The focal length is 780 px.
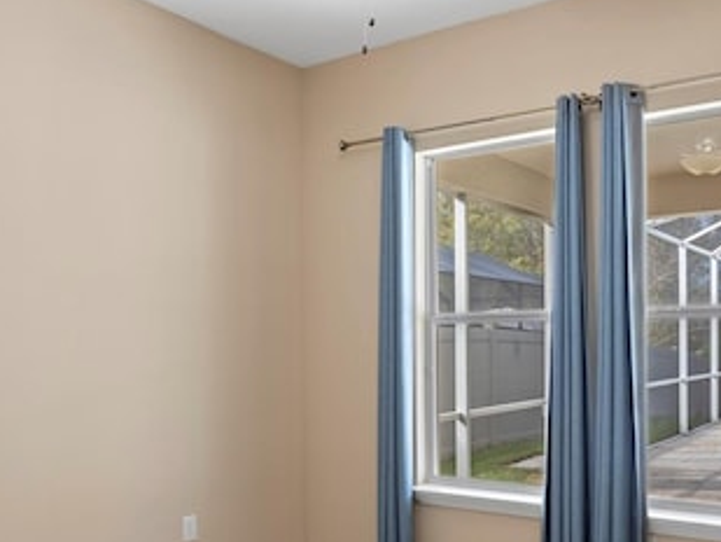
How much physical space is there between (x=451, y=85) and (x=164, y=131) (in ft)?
4.64

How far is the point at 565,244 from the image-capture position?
11.2 feet

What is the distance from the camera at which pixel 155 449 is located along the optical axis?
3.73 metres

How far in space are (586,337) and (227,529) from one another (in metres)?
2.08

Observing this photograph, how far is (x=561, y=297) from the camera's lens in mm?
3404

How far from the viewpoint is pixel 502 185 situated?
405 cm

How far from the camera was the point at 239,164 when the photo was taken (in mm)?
4262

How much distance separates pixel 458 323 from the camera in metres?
4.07

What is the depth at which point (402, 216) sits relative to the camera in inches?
159

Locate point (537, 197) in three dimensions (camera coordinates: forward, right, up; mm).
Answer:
(3810, 872, 355)

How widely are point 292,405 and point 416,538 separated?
1.03m

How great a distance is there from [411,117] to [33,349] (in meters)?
2.12

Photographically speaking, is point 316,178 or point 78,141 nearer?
point 78,141

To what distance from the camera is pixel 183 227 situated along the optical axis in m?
3.95

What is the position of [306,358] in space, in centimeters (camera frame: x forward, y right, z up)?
(451, -30, -51)

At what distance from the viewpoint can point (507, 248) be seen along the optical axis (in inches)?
157

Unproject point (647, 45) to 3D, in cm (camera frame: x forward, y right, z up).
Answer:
(338, 125, 97)

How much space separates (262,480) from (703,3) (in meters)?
3.13

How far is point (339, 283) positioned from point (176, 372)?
1.03 m

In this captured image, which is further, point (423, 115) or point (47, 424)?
point (423, 115)

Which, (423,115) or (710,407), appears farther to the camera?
(423,115)
